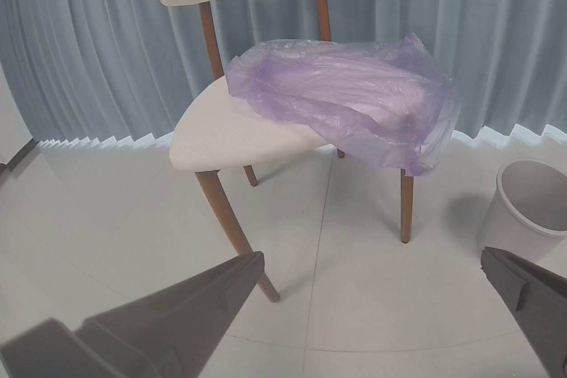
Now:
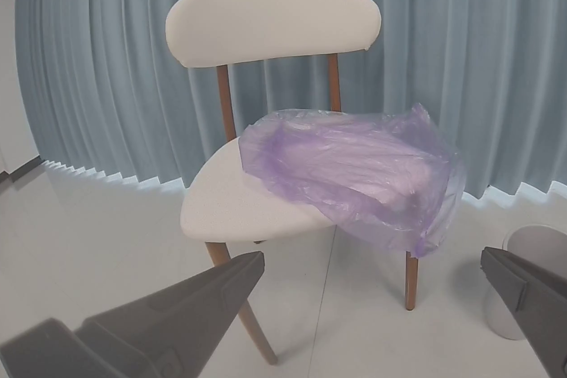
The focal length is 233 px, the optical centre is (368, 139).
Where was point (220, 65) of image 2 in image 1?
[202, 2]
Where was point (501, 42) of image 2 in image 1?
out of view
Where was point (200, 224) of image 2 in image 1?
[189, 156]
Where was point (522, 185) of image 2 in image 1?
[517, 126]
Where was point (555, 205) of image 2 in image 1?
[548, 148]
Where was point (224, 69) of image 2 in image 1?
[207, 6]
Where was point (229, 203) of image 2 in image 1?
[218, 130]
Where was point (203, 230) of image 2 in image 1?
[193, 161]
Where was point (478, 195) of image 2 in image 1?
[472, 135]
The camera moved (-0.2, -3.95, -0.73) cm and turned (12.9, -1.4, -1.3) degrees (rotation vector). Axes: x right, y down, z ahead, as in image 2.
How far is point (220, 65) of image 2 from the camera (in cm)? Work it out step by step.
In image 1: (202, 2)
Lens distortion: too large to triangulate
Estimated depth ≈ 46.1 cm
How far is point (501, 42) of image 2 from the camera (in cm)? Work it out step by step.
In image 1: out of view, so can't triangulate
Estimated depth ≈ 68.0 cm
